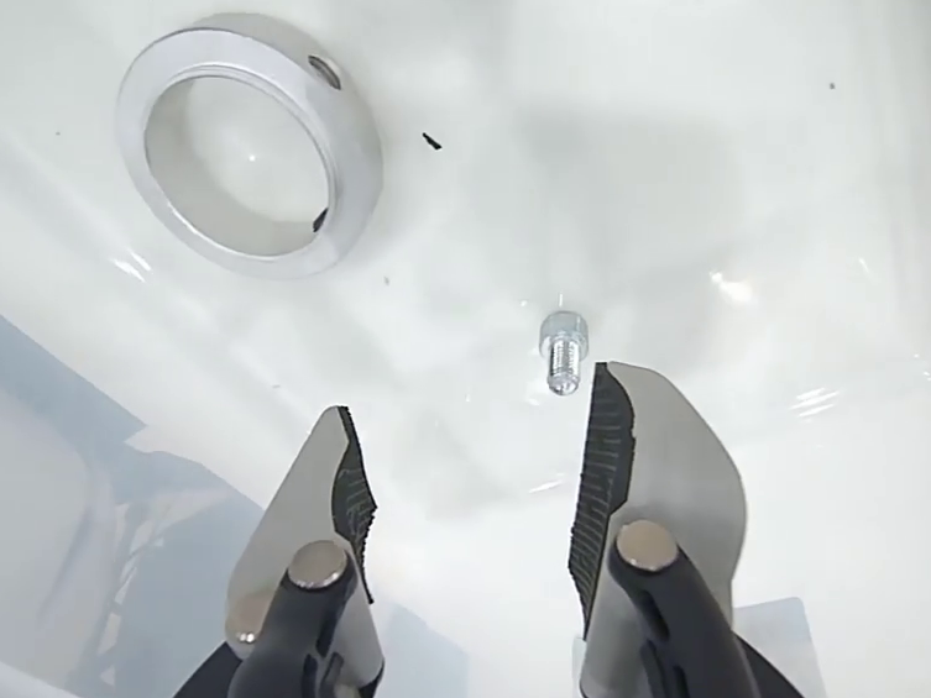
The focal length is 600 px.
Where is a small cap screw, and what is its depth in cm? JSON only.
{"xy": [558, 352], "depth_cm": 15.2}
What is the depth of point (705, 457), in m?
0.101
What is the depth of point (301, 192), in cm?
13.1
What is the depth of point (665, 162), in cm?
12.1
